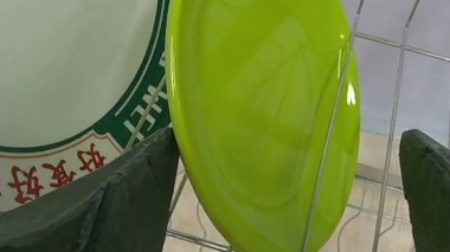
Is the lime-green plate located at column 263, row 76 aligned with the gripper's forward direction to within 0.01 m?
1. No
2. Yes
1.
Is 0.068 m of forward travel enough to carry the fingertips beyond the point where they line up with the lime-green plate located at column 263, row 76?
1. No
2. Yes
2.
